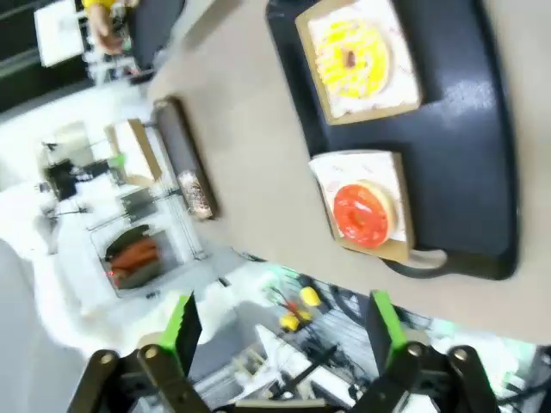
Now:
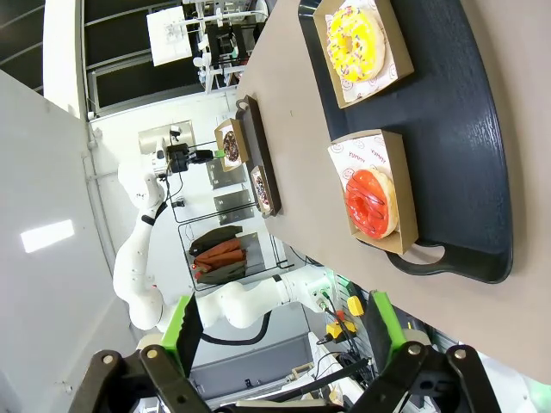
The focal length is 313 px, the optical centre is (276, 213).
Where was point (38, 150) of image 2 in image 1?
out of view
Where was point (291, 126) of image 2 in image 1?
[236, 130]
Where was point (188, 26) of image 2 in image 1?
[80, 21]
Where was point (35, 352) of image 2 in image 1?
out of view
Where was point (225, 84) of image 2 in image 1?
[118, 77]
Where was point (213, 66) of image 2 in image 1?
[106, 60]
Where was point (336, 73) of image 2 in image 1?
[325, 87]
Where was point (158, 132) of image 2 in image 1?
[55, 137]
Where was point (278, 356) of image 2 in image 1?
[212, 346]
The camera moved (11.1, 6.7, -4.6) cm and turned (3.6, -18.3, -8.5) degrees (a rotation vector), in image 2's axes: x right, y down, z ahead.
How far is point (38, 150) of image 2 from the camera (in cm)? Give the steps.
Same point in image 1: out of view, so can't triangulate
Depth ≈ 245.6 cm
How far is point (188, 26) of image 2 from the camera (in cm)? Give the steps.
Same point in image 1: (80, 21)
Lens distortion: too large to triangulate
Depth ≈ 286.4 cm
